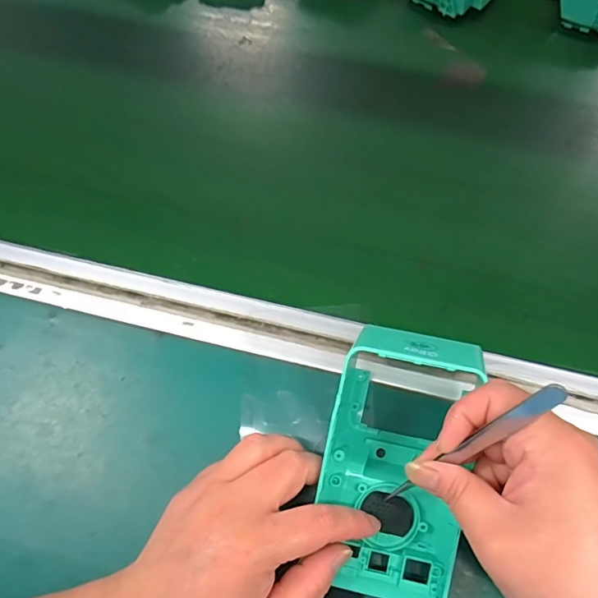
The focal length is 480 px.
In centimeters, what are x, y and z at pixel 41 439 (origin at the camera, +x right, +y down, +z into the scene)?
(-16.5, 9.7, 33.5)

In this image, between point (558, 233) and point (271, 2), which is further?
point (271, 2)

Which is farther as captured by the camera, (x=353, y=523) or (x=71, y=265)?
(x=71, y=265)

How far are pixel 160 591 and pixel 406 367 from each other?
18.6cm

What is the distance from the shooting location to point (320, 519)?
22.9 cm

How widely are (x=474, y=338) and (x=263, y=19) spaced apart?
360 mm

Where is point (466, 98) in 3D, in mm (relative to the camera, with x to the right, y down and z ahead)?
(143, -162, 406)

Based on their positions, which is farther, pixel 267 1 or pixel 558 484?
pixel 267 1

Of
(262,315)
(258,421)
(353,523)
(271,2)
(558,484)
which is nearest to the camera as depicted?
(558,484)

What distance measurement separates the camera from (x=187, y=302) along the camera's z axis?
356 mm

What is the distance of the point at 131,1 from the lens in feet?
1.711

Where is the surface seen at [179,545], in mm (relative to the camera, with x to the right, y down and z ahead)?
(-57, 122, 230)

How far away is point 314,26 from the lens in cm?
47.1

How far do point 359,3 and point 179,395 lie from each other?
15.25 inches

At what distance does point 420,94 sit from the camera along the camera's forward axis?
1.360 feet

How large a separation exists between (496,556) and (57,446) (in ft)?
0.924

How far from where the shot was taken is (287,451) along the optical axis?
0.843 ft

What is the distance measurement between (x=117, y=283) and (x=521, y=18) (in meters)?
0.411

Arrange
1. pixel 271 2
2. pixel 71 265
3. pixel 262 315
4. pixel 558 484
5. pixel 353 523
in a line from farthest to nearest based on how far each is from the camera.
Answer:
pixel 271 2
pixel 71 265
pixel 262 315
pixel 353 523
pixel 558 484

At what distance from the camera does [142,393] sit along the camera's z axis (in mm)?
336

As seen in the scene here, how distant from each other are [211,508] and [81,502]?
11.9cm

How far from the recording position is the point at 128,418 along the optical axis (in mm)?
330

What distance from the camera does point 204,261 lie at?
381mm
